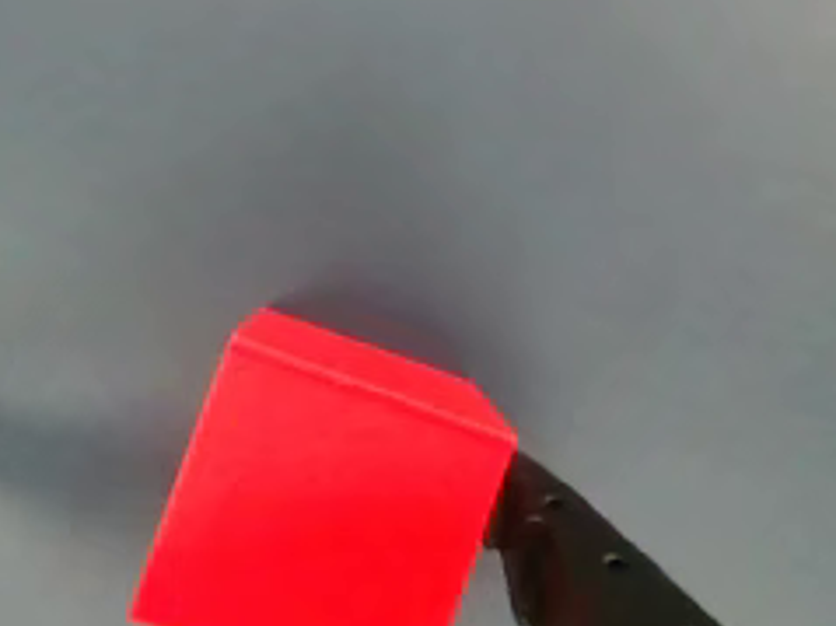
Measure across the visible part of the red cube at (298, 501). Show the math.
Physical size ~ 3.9 cm
Endpoints: (182, 458), (474, 566)
Size in the image = sqrt((474 - 182)**2 + (566 - 458)**2) = 311 px
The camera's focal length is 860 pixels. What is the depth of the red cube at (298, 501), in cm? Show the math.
Depth = focal length * physical size / size in the image = 860 * 3.9 / 311 = 10.8 cm
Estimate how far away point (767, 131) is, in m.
0.144
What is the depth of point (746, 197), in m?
0.144
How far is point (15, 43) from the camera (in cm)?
13.8
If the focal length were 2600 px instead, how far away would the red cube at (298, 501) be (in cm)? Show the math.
Depth = focal length * physical size / size in the image = 2600 * 3.9 / 311 = 32.6 cm
